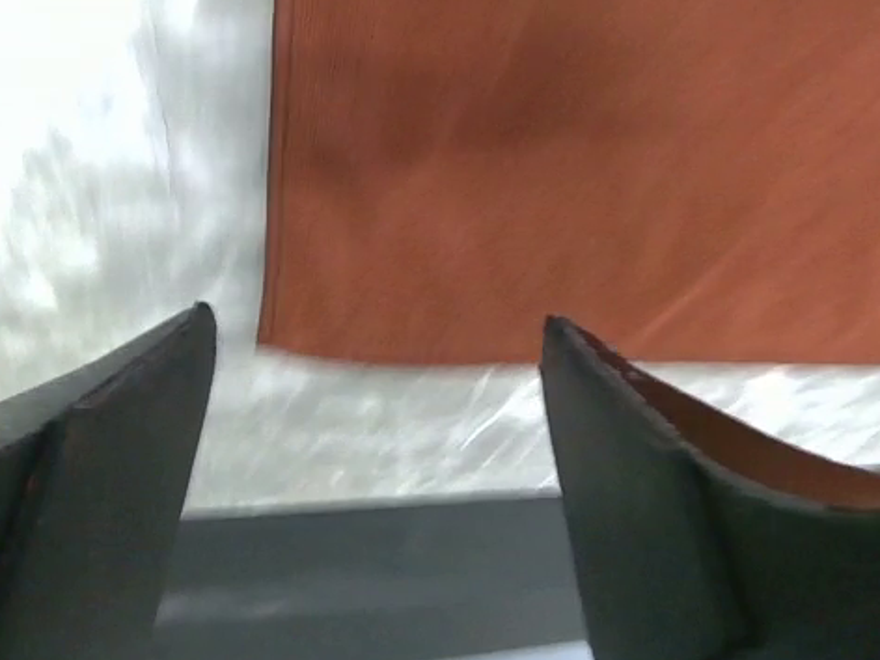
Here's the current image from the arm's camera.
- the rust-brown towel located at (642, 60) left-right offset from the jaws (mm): right 71
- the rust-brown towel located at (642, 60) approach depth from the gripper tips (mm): 87
